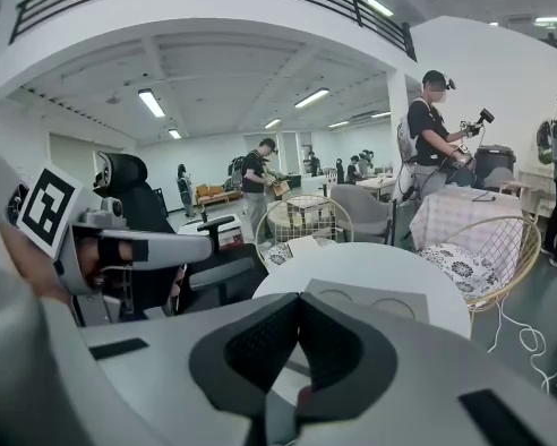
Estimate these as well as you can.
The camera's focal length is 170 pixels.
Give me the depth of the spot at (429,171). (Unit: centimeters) 98.2 centimeters
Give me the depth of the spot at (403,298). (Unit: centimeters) 25.2 centimeters
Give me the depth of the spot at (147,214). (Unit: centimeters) 74.5 centimeters
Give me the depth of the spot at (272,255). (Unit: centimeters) 89.7 centimeters
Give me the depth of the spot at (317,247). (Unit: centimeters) 83.4 centimeters
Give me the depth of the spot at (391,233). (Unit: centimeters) 118.5 centimeters
